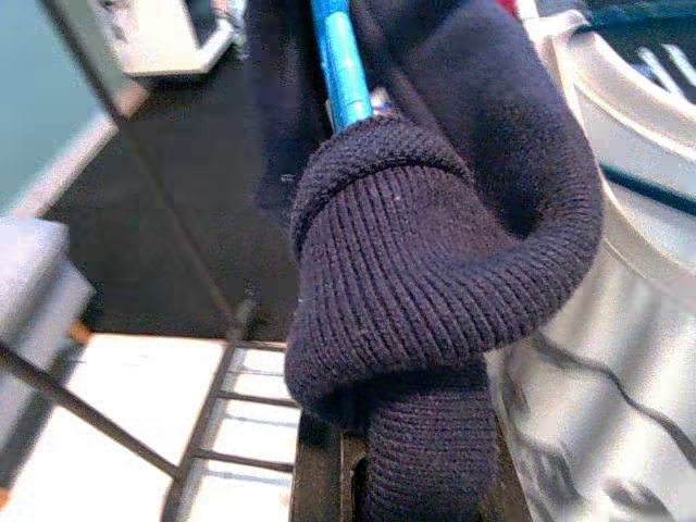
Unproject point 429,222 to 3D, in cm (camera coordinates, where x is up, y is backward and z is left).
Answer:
(0.5, -6.1, -1.2)

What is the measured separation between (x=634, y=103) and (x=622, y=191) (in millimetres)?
37

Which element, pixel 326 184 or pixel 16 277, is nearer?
pixel 326 184

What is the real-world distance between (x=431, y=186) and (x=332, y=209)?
1.5 cm

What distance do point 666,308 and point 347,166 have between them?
184mm

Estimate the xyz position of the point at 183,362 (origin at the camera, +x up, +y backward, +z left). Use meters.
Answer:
(-0.232, -0.958, 0.354)

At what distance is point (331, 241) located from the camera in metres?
0.06

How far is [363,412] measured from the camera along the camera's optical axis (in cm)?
6.3

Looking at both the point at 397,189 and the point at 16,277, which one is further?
the point at 16,277

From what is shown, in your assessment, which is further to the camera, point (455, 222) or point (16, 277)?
point (16, 277)

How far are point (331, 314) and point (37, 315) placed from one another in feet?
3.27

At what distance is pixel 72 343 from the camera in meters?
1.02

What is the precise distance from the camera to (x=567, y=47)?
200mm

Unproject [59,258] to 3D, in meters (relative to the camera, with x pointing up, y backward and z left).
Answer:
(-0.003, -0.895, 0.583)

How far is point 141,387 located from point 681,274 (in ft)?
3.22

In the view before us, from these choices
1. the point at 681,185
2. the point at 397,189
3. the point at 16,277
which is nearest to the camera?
the point at 397,189

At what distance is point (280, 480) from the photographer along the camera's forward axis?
0.80m

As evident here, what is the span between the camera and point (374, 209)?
2.42 inches

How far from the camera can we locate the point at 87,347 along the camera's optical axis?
1009 millimetres

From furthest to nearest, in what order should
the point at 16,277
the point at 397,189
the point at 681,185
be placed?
the point at 16,277 > the point at 681,185 > the point at 397,189

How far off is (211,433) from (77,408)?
0.36 metres

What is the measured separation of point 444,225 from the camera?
6.1 centimetres

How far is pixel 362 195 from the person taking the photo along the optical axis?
0.06 m
